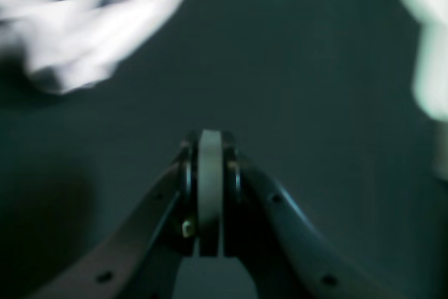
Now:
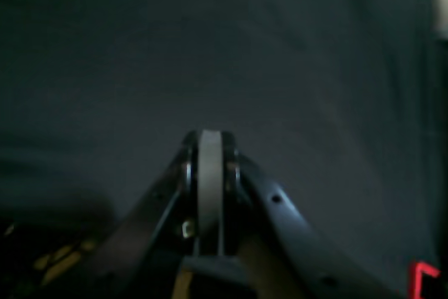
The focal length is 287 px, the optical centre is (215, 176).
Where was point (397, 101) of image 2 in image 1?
[382, 255]
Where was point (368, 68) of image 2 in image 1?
[354, 221]
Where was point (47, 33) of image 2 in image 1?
out of view
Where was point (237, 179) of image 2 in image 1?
on the gripper
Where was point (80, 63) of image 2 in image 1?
[31, 251]
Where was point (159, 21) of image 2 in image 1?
[135, 189]
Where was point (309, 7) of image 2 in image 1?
[299, 157]
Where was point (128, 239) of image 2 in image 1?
on the gripper
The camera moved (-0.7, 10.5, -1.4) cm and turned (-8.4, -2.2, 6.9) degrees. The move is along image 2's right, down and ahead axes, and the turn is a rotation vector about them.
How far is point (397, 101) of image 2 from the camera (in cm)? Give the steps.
In image 1: (382, 255)
Lens distortion: small
With the camera's turn undone = (382, 255) rotated by (8.4, 2.2, -6.9) degrees = (399, 192)
Parallax in y = 192 − 101 = 91 px
Pixels from centre = 192 − 176 = 16 px
Depth = (focal length × move down − pixels from centre × move ahead) ÷ parallax = (287 × 10.5 − 16 × (-1.4)) ÷ 91 = (3013.5 − (-22.4)) ÷ 91 = 3035.9 ÷ 91 = 33.4 cm
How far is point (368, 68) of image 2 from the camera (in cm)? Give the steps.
In image 1: (354, 221)
Lens distortion: small
With the camera's turn undone = (354, 221) rotated by (8.4, 2.2, -6.9) degrees = (369, 161)
Parallax in y = 161 − 68 = 93 px
Pixels from centre = 161 − 176 = -15 px
Depth = (focal length × move down − pixels from centre × move ahead) ÷ parallax = (287 × 10.5 − (-15) × (-1.4)) ÷ 93 = (3013.5 − 21) ÷ 93 = 2992.5 ÷ 93 = 32.2 cm
